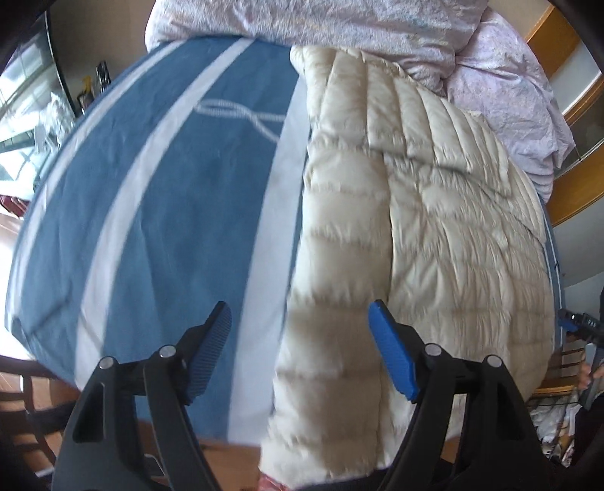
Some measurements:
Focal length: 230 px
Give the pixel coordinates of a cream puffer jacket.
=> (x=415, y=211)
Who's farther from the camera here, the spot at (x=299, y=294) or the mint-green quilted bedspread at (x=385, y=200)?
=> Not in the image.
Depth to the blue bedspread at (x=181, y=196), please. Measure in millimetres.
=> 166
What's the distance from my viewpoint to the spot at (x=365, y=410) in millimetres?
=> 127
So how far away from us is the spot at (x=429, y=365) in this picture in millimetres?
=> 64
